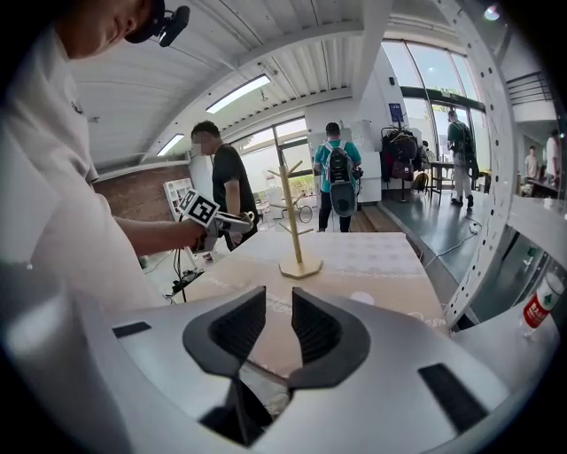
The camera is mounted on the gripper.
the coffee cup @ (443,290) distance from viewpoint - no coffee cup in this image
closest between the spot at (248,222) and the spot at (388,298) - the spot at (388,298)
